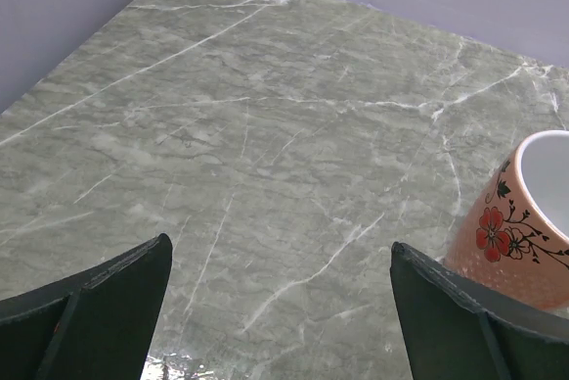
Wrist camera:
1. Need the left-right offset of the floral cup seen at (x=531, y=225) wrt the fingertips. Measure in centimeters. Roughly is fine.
About 11 centimeters right.
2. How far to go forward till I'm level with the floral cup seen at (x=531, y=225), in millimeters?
19 millimeters ahead.
